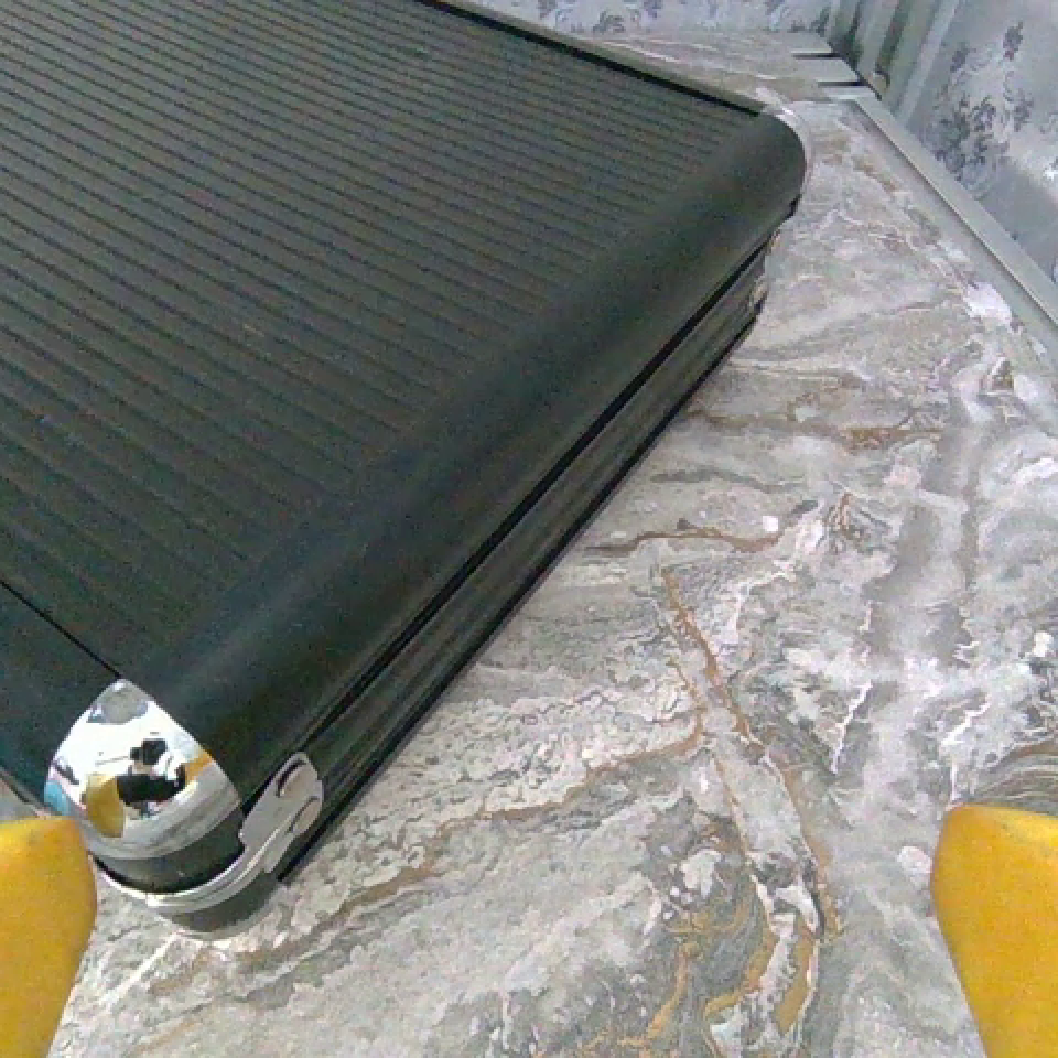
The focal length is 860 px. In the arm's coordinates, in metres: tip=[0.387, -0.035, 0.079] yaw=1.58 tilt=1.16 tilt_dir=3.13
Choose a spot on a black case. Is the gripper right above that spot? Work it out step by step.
Black case: at (241, 331)
Where the gripper would land: (498, 995)
Error right in the image ~ -0.043 m
Error up in the image ~ 0.082 m
Image right, in the arm's axes = (cos(yaw), sin(yaw)) = (cos(1.58), sin(1.58)) = (-0.009, 1.000)
Image up, in the arm's axes = (-sin(yaw), cos(yaw)) = (-1.000, -0.009)
Move = error right * image right + error up * image up = -0.043 * (-0.009, 1.000) + 0.082 * (-1.000, -0.009) = (-0.082, -0.044) m
Target = tip + move = (0.387, -0.035) + (-0.082, -0.044) = (0.305, -0.079) m
Distance to move = sqrt((-0.082)**2 + (-0.044)**2) = 0.093 m
Lined up (within 0.02 m)? 0.093 >= 0.02, so no
